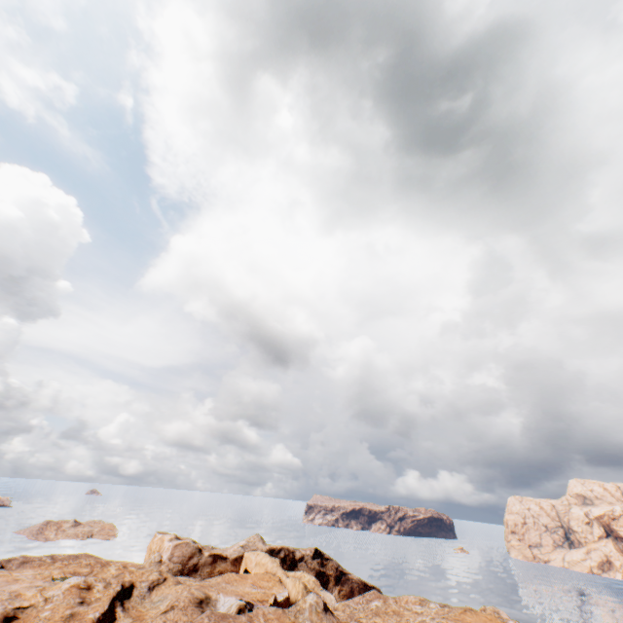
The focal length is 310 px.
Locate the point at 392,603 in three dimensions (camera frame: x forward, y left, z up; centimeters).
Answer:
(4072, -1063, -3811)

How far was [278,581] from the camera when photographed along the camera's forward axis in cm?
4941

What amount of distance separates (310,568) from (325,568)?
4.51 metres

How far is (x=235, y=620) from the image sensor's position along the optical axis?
92.4 feet

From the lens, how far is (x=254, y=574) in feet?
169

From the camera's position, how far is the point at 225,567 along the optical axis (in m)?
60.2

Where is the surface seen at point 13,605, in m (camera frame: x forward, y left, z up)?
(29.38, 28.14, -27.77)

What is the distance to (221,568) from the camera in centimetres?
5975

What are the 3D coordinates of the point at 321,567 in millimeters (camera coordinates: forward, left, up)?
(71188, -2336, -58396)

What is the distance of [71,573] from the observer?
48.7 meters

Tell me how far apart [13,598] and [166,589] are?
1486 cm

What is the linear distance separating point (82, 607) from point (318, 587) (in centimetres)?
4089

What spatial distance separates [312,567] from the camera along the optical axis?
229ft

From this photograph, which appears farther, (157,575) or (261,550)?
(261,550)

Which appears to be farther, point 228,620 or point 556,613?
point 556,613

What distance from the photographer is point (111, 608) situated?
31562 millimetres

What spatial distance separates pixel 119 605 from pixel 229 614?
13.6 m

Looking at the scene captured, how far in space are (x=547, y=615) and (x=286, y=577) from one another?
7139cm

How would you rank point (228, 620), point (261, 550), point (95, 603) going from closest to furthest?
point (228, 620)
point (95, 603)
point (261, 550)

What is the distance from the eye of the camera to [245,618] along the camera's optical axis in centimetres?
2920

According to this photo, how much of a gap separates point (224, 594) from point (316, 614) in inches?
421

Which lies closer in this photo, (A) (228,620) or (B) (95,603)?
(A) (228,620)

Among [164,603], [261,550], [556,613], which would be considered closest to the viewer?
[164,603]
